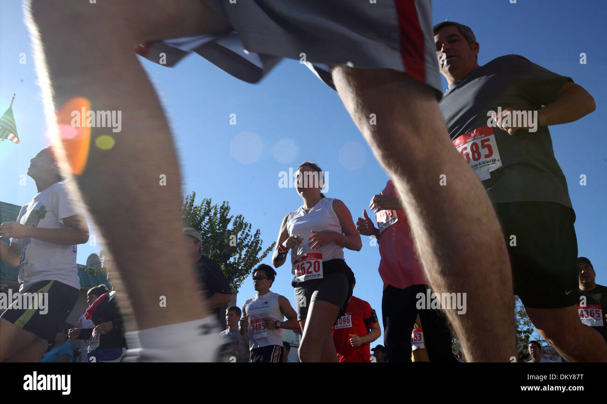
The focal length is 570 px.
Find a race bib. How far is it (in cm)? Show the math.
Pixel: (479, 151)
Edge pixels: (469, 131), (490, 177)
Span in the image = √((490 - 469)² + (177 - 131)²) = 51 px
Physical span ≈ 19.2 cm
Distance = focal length · physical span / span in the image = 570 · 19.2 / 51 = 214.6 cm
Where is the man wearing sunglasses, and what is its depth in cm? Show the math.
Pixel: (266, 318)
Edge pixels: (264, 264), (267, 361)
Span in the image = √((267 - 264)² + (361 - 264)²) = 97 px
Physical span ≈ 85.0 cm
Distance = focal length · physical span / span in the image = 570 · 85.0 / 97 = 499.5 cm
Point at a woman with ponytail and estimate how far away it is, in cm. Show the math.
Pixel: (317, 262)
Edge pixels: (314, 163), (321, 360)
Span in the image = √((321 - 314)² + (360 - 163)²) = 197 px
Physical span ≈ 111.9 cm
Distance = focal length · physical span / span in the image = 570 · 111.9 / 197 = 323.8 cm
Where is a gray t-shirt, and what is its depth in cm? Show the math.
Pixel: (502, 149)
Edge pixels: (483, 66), (532, 200)
Span in the image = √((532 - 483)² + (200 - 66)²) = 143 px
Physical span ≈ 55.7 cm
Distance = focal length · physical span / span in the image = 570 · 55.7 / 143 = 222.0 cm
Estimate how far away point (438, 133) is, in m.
1.258
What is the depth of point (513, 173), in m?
2.111
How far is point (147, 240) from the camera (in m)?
1.047
